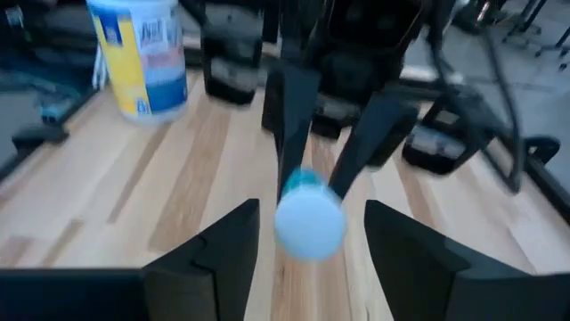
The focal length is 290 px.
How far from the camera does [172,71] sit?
1.353ft

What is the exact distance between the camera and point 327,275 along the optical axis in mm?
301

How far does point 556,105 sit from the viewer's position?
2869mm

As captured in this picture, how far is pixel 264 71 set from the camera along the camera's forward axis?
0.623ft

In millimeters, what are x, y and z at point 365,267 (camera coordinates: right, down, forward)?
(87, 115, 313)

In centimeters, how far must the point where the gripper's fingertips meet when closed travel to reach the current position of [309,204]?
2.0

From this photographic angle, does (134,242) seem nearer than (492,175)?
Yes

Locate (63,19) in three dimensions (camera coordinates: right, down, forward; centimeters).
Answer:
(-47.0, -30.3, 60.9)

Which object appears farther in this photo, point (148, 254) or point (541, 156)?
point (541, 156)

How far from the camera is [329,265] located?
30.9 cm

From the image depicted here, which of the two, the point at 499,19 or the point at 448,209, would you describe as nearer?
the point at 448,209

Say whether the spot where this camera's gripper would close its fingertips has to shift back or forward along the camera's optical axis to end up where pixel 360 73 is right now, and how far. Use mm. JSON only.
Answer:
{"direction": "forward", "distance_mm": 66}

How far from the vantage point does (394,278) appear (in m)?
0.083

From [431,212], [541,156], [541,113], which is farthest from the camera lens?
[541,113]

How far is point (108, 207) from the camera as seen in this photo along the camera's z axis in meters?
0.326

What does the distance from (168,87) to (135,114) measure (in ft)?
0.215

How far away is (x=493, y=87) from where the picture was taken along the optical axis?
9.655ft

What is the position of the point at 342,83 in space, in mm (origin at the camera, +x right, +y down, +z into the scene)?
(36, -49, 180)

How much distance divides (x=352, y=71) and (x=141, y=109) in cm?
35.5

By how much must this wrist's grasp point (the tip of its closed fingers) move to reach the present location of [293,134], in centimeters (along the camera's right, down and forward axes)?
(-0.6, -3.3, 4.4)

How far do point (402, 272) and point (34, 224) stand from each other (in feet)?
1.215

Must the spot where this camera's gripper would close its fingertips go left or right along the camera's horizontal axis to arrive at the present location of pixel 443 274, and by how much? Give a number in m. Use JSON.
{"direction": "right", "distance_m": 0.023}

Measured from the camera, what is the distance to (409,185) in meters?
0.419

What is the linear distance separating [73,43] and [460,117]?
0.703m

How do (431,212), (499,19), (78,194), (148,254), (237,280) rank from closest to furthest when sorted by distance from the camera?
(237,280) < (148,254) < (78,194) < (431,212) < (499,19)

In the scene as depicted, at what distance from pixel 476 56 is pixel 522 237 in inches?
161.57

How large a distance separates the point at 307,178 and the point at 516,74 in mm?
4336
